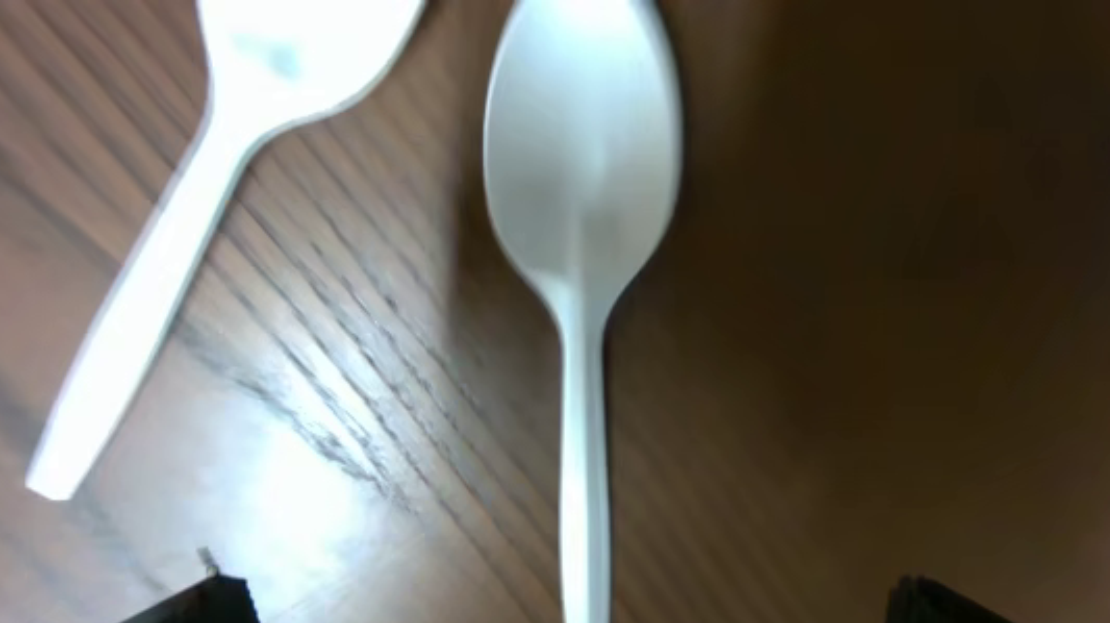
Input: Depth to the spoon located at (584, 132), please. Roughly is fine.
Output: 13 cm
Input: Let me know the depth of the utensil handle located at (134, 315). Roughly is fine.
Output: 15 cm
